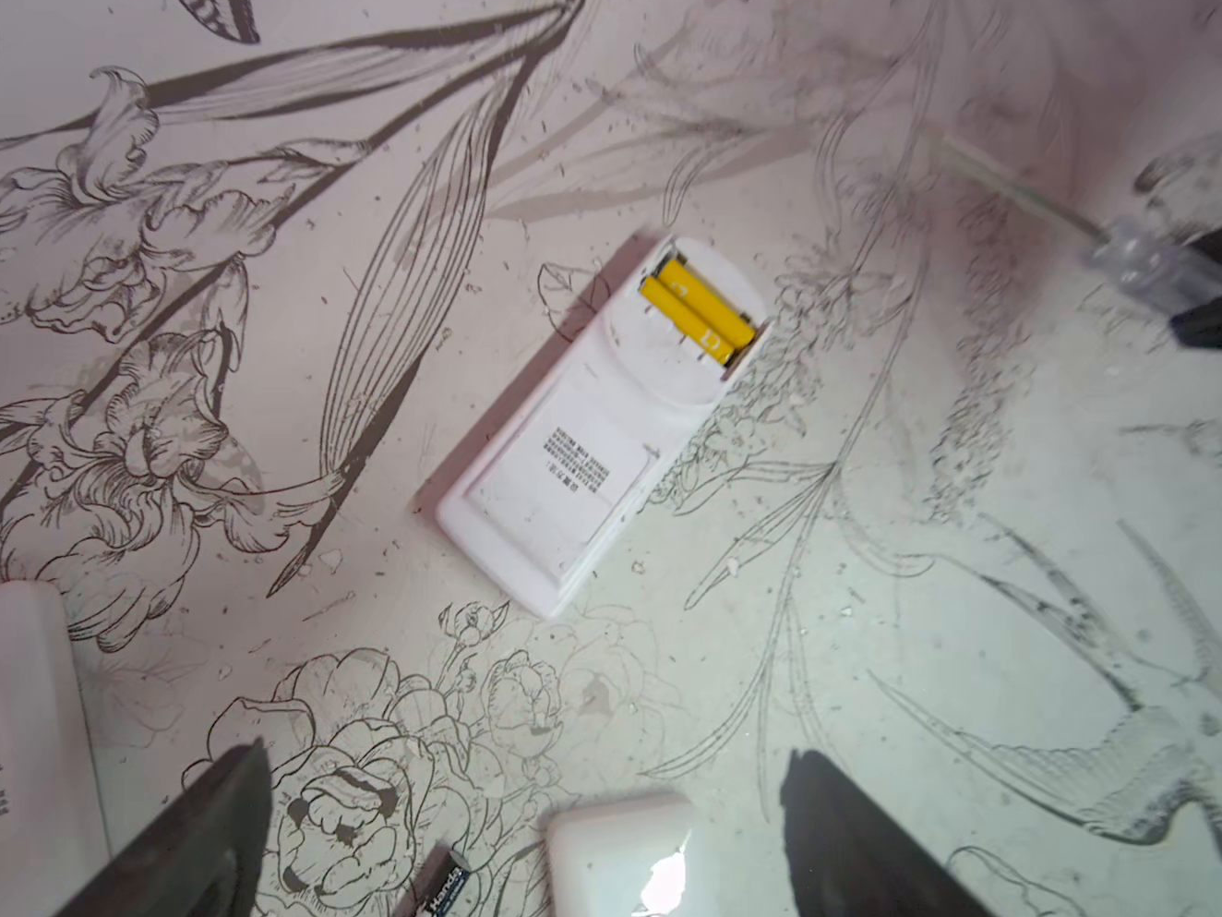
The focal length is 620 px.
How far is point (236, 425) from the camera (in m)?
0.228
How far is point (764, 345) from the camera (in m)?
0.258
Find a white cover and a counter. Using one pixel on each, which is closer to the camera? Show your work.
White cover: at (620, 870), depth ≈ 20.0 cm
Counter: at (917, 563), depth ≈ 24.5 cm
Depths: 20.0 < 24.5
Answer: white cover
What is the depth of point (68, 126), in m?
0.246
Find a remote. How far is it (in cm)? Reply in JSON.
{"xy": [574, 466], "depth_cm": 22.2}
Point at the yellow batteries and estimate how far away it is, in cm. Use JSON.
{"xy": [703, 307], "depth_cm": 24.3}
